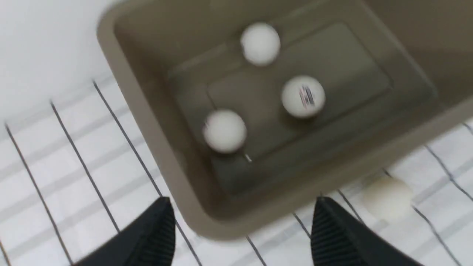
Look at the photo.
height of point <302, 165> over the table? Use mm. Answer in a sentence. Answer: Relative to the table, the height of point <302, 165> is 0 mm.
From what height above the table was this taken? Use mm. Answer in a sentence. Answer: The camera is 316 mm above the table.
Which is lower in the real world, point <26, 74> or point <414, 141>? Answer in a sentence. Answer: The one that's lower is point <26, 74>.
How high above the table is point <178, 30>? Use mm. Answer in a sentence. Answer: Measured up from the table, point <178, 30> is at 65 mm.
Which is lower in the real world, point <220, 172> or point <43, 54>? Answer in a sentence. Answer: The one that's lower is point <220, 172>.
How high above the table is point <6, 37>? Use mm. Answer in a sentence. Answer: Relative to the table, the height of point <6, 37> is 113 mm.
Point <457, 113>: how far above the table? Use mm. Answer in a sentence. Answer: Relative to the table, the height of point <457, 113> is 92 mm.
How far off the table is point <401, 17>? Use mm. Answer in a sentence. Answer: Point <401, 17> is 25 mm above the table.
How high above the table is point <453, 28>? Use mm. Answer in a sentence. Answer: Relative to the table, the height of point <453, 28> is 56 mm.
